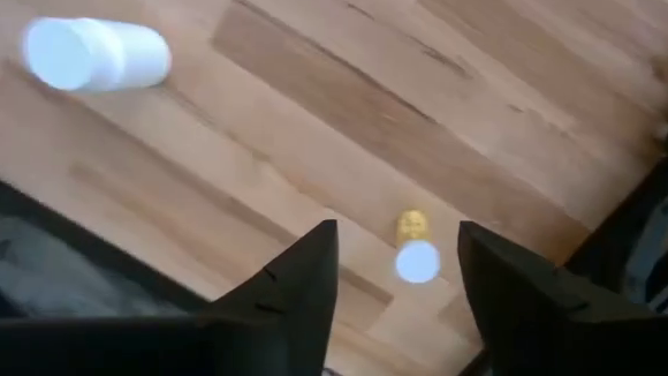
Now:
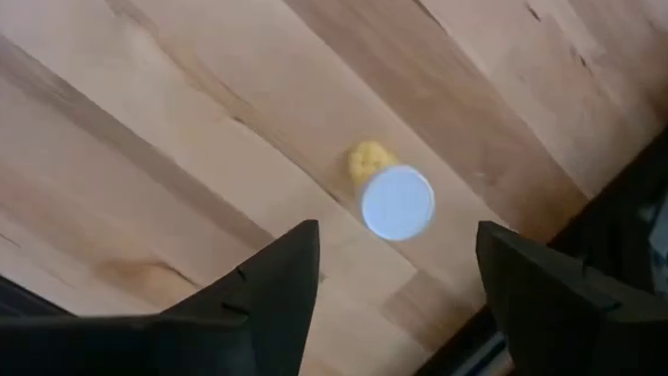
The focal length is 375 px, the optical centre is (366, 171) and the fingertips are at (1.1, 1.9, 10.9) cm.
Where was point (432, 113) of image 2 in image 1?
[452, 185]
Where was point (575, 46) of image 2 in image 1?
[555, 124]
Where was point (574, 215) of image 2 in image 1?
[579, 243]
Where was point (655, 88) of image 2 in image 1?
[634, 141]
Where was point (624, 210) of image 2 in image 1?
[616, 237]
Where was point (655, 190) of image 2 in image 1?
[638, 223]
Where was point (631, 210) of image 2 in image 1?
[622, 237]
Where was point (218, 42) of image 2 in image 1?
[310, 165]
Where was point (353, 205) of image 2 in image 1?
[401, 253]
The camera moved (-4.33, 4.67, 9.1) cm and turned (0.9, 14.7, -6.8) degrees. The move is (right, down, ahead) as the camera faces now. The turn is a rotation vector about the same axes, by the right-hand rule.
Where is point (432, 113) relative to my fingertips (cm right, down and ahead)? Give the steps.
Same point in image 1: (452, 185)
Lens distortion: small
Without the rotation = (452, 185) rotated by (-0.9, -14.7, 6.8) degrees = (352, 195)
Shift in y = 195 − 113 = 82 px
Pixels from centre = 195 − 171 = 24 px
Depth = (focal length × move down − pixels from centre × move ahead) ÷ shift = (375 × 4.67 − 24 × 9.1) ÷ 82 = (1751.25 − 218.4) ÷ 82 = 1532.85 ÷ 82 = 18.7 cm
Right of the camera = (x − centre x) × depth ÷ focal length = (432 − 366) × 18.7 ÷ 375 = 3.3 cm
Down from the camera = (y − centre y) × depth ÷ focal length = (113 − 171) × 18.7 ÷ 375 = -2.9 cm
From the fingertips = (right, down, depth) − fingertips = (3.3, -2.9, 18.7) − (1.1, 1.9, 10.9) = (2.2, -4.8, 7.8) cm
Between the fingers? no
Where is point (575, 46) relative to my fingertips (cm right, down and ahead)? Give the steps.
Same point in image 1: (555, 124)
Lens distortion: small
Without the rotation = (555, 124) rotated by (-0.9, -14.7, 6.8) degrees = (449, 149)
Shift in x = 449 − 575 = -126 px
Pixels from centre = 449 − 366 = 83 px
Depth = (focal length × move right − pixels from centre × move ahead) ÷ shift = (375 × (-4.33) − 83 × 9.1) ÷ (-126) = (-1623.75 − 755.3) ÷ (-126) = -2379.05 ÷ (-126) = 18.9 cm
Right of the camera ≈ 10.7 cm
Down from the camera ≈ -6.3 cm
From the fingertips = (right, down, depth) − fingertips = (10.7, -6.3, 18.9) − (1.1, 1.9, 10.9) = (9.6, -8.2, 8.0) cm
Between the fingers? no
